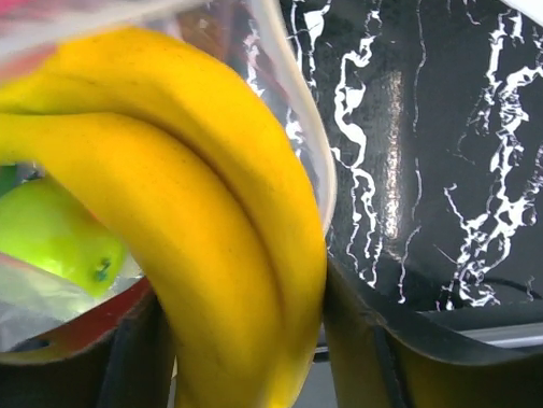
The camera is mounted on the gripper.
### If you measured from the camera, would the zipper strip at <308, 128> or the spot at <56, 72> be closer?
The spot at <56, 72>, it seems.

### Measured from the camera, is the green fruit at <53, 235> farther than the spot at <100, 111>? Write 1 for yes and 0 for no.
1

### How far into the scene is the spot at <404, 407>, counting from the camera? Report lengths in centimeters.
It's about 6.8 centimeters away.

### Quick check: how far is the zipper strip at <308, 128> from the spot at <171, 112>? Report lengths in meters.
~0.224 meters

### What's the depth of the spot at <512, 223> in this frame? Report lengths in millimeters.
The spot at <512, 223> sits about 383 millimeters away.

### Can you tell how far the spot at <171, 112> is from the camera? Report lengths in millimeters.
111 millimeters from the camera.

